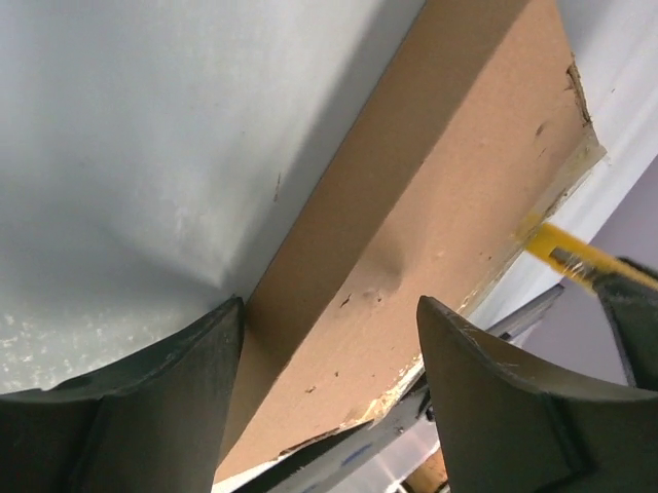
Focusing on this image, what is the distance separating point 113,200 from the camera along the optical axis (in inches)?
3.73

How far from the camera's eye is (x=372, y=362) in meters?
0.189

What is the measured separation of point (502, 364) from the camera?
84 millimetres

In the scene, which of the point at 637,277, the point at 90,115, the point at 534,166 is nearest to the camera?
the point at 90,115

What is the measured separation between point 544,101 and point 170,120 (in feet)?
0.393

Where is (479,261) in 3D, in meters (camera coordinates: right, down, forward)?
(0.074, 0.001, 0.195)

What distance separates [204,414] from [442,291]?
12.4 centimetres

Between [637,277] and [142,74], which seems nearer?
[142,74]

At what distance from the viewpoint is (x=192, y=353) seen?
0.309 ft

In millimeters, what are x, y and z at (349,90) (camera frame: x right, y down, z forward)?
(6, -50, 117)

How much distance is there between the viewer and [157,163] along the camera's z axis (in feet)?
0.314

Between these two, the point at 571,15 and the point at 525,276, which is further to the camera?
the point at 525,276

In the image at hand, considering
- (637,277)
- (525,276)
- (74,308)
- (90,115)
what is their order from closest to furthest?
(90,115)
(74,308)
(637,277)
(525,276)

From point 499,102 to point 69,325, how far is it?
0.136 meters

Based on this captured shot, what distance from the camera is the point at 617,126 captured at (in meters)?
0.330

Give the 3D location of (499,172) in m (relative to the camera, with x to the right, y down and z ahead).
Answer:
(0.062, -0.032, 0.144)

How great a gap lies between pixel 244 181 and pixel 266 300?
0.047 meters

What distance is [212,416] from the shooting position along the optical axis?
4.28 inches

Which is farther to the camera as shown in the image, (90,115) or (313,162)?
(313,162)

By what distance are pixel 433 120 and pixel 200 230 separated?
7.3 cm

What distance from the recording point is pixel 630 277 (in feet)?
0.658

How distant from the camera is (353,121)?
0.413 ft

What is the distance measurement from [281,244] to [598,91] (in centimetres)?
24.4
